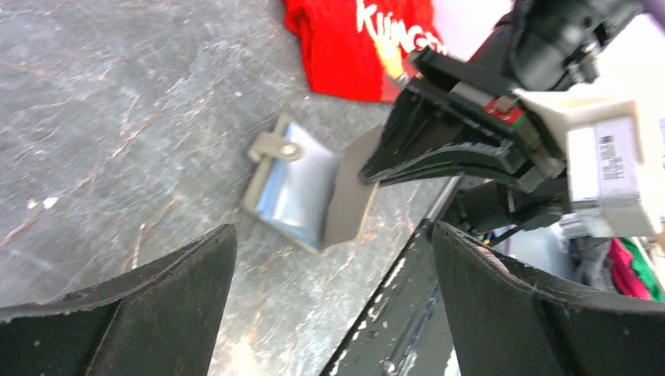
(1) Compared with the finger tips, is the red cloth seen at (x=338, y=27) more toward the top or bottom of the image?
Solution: The red cloth seen at (x=338, y=27) is closer to the top edge than the finger tips.
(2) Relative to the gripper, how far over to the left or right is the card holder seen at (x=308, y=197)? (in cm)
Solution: Should be 2.2 cm to the left.
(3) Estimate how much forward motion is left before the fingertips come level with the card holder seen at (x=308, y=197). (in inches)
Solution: Looks like 3.9 in.
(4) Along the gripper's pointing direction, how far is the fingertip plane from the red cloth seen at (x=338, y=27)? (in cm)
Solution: Approximately 33.0 cm.
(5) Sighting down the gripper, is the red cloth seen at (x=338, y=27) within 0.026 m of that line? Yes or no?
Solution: No
